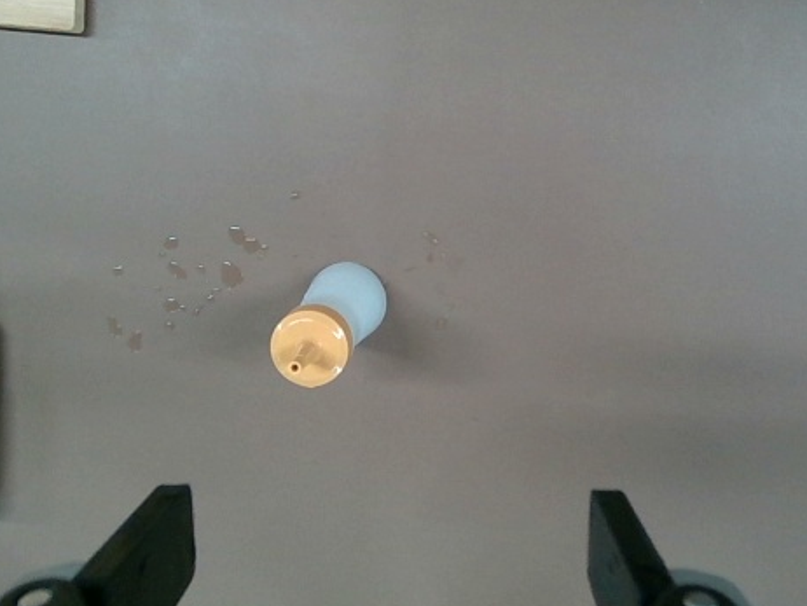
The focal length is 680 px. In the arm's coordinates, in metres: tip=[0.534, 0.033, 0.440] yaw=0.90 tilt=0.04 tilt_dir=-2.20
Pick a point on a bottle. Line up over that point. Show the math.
Bottle: pixel (341, 311)
Going straight down, the gripper lands at: (442, 266)
Error right in the image ≈ -0.070 m
Error up in the image ≈ -0.016 m
Image right, in the arm's axes = (cos(yaw), sin(yaw)) = (cos(0.90), sin(0.90)) = (0.622, 0.783)
Image up, in the arm's axes = (-sin(yaw), cos(yaw)) = (-0.783, 0.622)
Move = error right × image right + error up × image up = -0.070 × (0.622, 0.783) + (-0.016) × (-0.783, 0.622) = (-0.031, -0.065) m
Goal = tip + move = (0.534, 0.033) + (-0.031, -0.065) = (0.503, -0.032) m
Distance to move = √((-0.031)² + (-0.065)²) = 0.072 m
Lined up already (within 0.02 m)? 0.072 ≥ 0.02, so no
